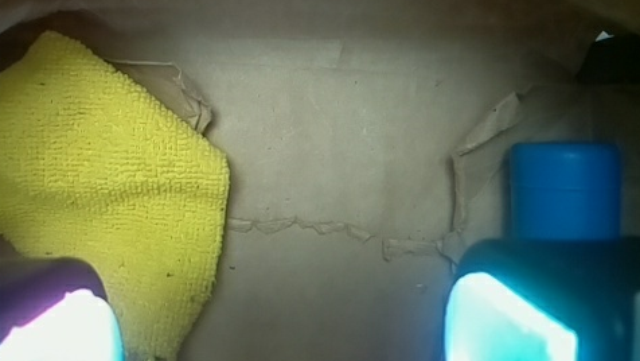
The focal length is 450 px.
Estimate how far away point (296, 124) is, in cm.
14.9
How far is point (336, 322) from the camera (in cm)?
14.3
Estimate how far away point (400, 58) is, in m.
0.147
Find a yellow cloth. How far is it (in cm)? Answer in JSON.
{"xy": [81, 171], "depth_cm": 12.9}
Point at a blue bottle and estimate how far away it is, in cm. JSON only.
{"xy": [562, 190], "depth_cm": 11.8}
